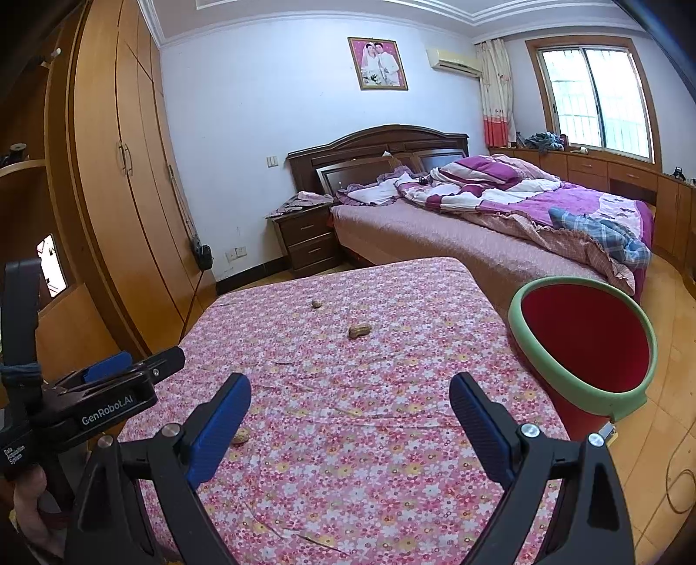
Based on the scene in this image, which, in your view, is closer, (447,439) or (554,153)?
(447,439)

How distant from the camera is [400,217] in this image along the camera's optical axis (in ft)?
4.482

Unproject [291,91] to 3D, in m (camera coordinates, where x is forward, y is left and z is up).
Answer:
(1.727, 0.499, 1.814)

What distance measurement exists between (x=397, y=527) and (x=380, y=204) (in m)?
1.880

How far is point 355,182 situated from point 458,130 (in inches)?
64.45

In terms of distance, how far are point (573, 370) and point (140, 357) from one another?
1.055 m

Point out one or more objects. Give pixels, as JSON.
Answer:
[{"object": "red bin", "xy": [583, 343]}]

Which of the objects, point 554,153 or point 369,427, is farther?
point 554,153

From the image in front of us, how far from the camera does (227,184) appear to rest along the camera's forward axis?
185.9cm

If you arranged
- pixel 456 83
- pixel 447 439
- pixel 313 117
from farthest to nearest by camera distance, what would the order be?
1. pixel 456 83
2. pixel 313 117
3. pixel 447 439

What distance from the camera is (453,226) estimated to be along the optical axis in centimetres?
108.0

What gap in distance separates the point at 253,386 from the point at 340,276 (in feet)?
1.010

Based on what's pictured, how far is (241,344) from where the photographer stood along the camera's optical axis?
1.358 feet

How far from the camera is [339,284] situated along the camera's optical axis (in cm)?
53.1

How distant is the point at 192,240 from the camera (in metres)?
1.577

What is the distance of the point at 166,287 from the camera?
0.931 meters

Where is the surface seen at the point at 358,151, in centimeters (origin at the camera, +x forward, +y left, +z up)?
(214.6, -8.0, 136.2)

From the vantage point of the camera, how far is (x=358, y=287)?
0.506 meters
